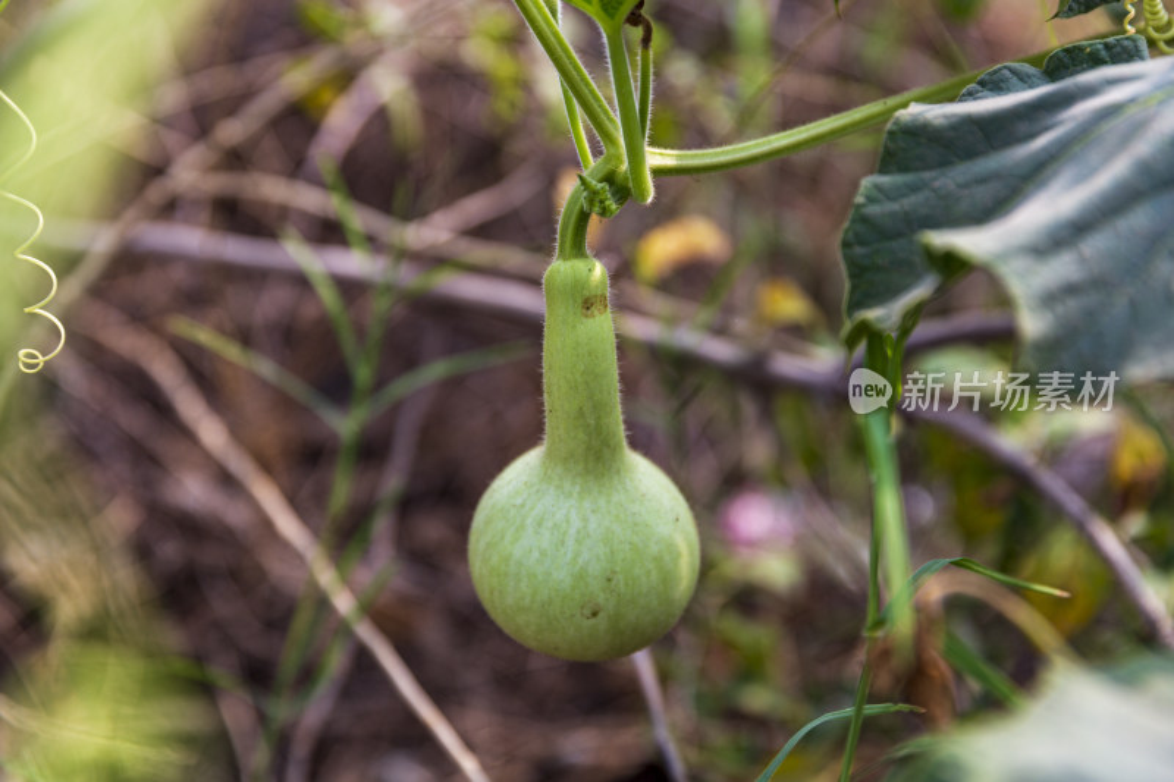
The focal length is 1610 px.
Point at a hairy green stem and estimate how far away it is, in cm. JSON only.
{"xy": [801, 134], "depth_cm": 48.0}
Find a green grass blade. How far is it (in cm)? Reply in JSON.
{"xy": [966, 567], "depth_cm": 43.8}
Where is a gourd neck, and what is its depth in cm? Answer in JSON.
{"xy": [580, 370], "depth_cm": 48.4}
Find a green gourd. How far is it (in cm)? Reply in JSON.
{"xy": [581, 502], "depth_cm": 48.8}
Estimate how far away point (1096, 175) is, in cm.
40.1
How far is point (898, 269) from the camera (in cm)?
40.3
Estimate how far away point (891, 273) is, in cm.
40.3
